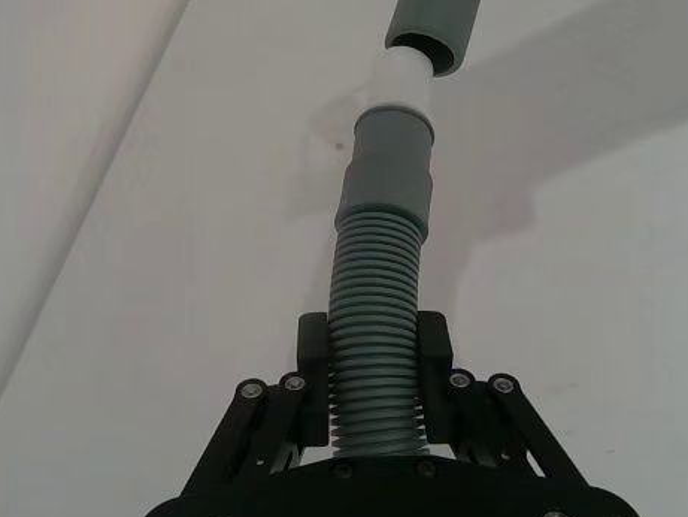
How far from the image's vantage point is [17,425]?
11.81 inches

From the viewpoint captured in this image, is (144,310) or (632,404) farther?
(144,310)

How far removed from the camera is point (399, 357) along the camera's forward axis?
0.531 ft

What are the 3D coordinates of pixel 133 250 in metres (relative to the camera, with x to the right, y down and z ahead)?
(-0.123, -0.005, 0.344)

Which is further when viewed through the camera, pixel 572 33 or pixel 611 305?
pixel 572 33

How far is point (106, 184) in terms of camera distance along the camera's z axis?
0.38 m

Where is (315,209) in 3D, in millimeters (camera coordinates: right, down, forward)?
(-16, -27, 332)

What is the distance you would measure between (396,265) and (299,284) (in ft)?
0.47

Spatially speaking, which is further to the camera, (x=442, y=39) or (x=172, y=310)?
(x=172, y=310)

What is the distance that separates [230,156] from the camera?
1.205 ft

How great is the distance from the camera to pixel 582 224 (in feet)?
0.96

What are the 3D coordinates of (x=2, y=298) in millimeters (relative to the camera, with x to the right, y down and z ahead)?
(-201, 23, 345)

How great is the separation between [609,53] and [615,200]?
0.351ft

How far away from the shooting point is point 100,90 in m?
0.42

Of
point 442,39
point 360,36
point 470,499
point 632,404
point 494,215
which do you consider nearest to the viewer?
point 470,499

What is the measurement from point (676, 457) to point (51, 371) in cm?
30.2

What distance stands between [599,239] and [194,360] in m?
0.21

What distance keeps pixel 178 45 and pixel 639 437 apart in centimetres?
38.9

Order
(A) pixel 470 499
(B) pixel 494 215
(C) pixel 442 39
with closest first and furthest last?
(A) pixel 470 499, (C) pixel 442 39, (B) pixel 494 215

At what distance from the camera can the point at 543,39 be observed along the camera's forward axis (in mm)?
364

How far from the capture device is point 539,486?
117 millimetres

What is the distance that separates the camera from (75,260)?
349 mm
